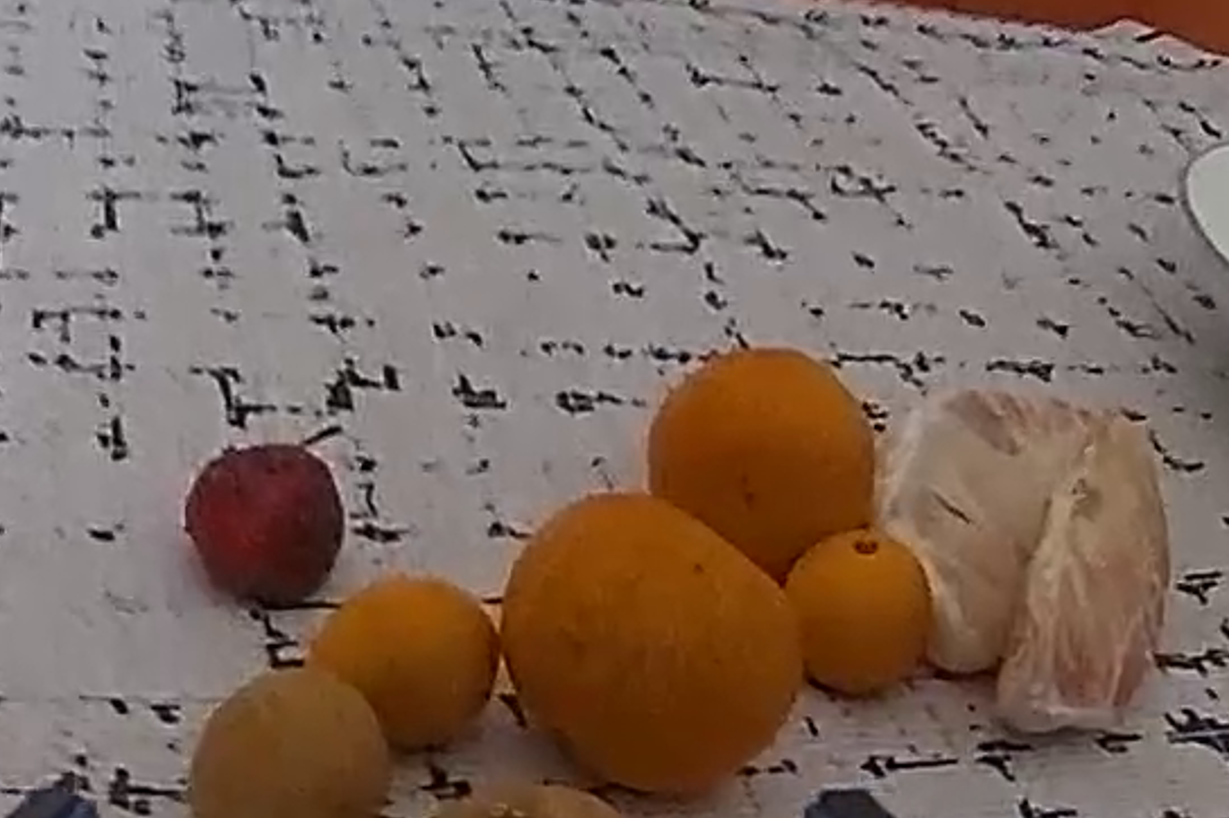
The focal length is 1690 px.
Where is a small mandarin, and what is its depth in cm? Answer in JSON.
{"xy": [403, 656], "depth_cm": 22.7}
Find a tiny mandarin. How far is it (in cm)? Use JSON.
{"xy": [859, 606], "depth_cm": 25.3}
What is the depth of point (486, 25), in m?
0.52
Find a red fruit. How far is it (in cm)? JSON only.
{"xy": [263, 520], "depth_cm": 25.4}
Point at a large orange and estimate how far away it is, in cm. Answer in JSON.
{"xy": [651, 642], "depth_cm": 22.1}
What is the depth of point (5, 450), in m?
0.28
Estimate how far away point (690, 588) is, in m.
0.22
